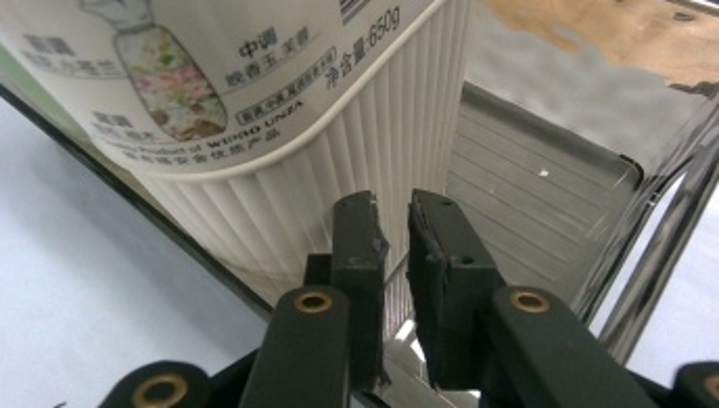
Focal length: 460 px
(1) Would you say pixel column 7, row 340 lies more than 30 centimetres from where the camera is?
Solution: no
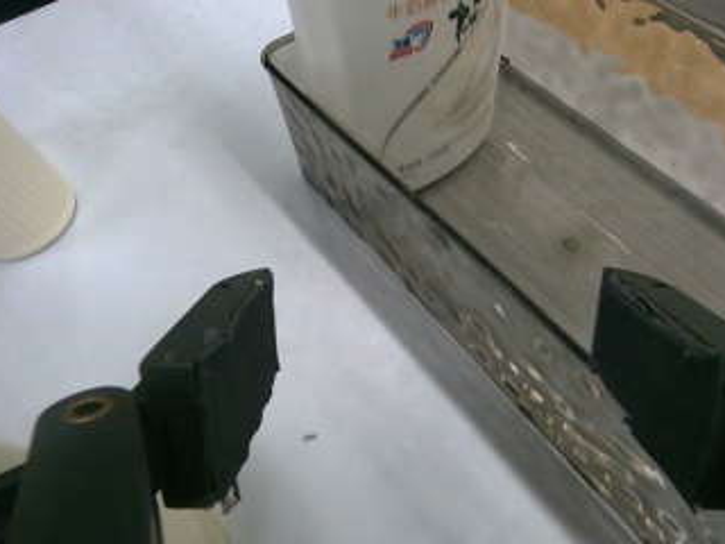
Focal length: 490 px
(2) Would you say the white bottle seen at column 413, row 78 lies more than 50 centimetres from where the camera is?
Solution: no
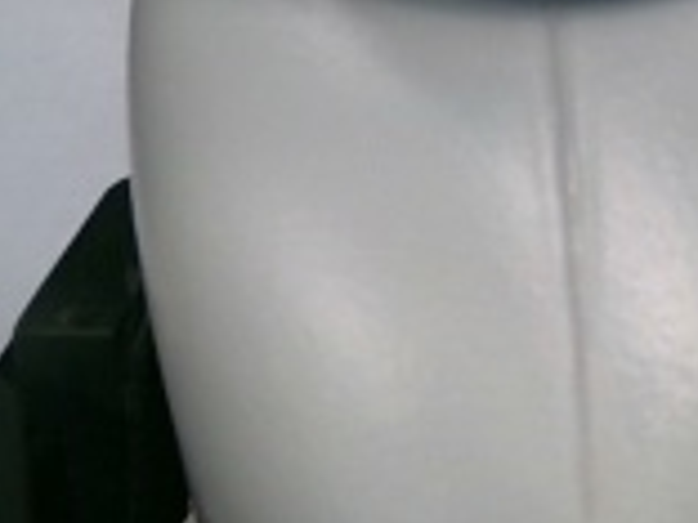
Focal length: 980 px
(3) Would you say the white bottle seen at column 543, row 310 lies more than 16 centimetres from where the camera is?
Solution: no
